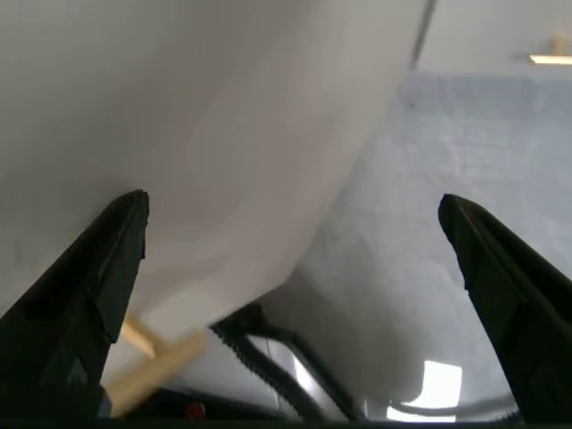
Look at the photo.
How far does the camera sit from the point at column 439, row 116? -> approx. 72.8 cm
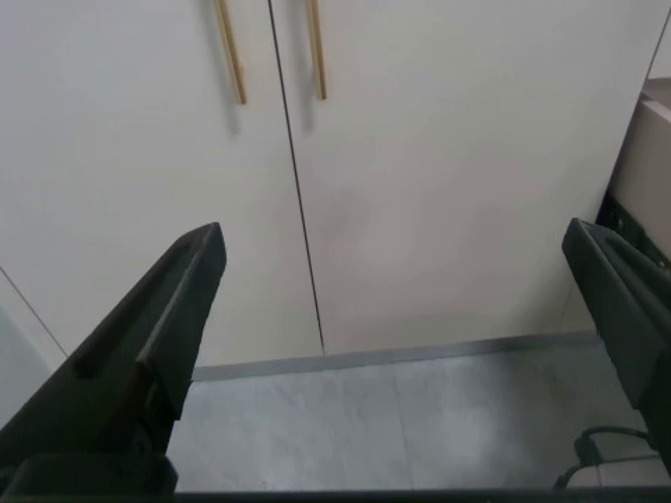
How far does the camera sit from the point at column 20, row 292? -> approx. 61.9 cm
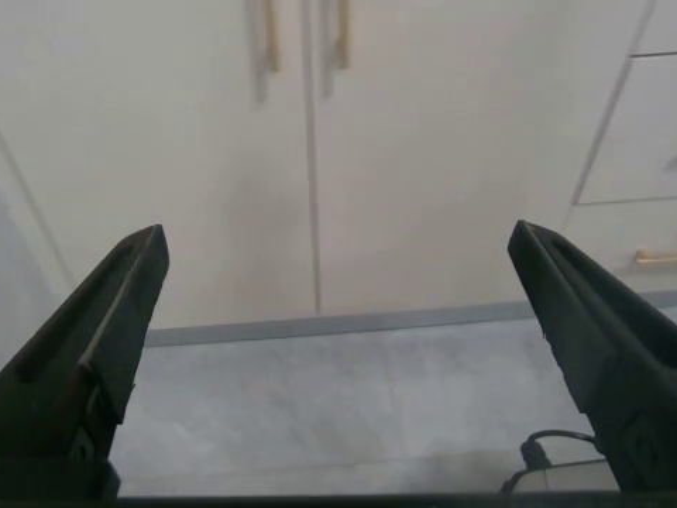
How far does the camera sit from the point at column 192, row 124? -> approx. 57.1 cm
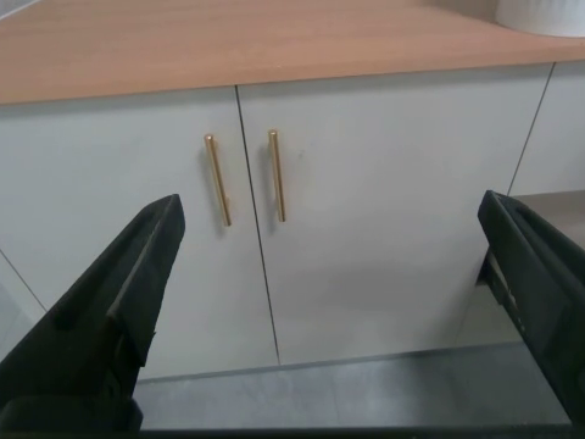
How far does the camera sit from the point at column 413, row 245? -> approx. 68.3 cm
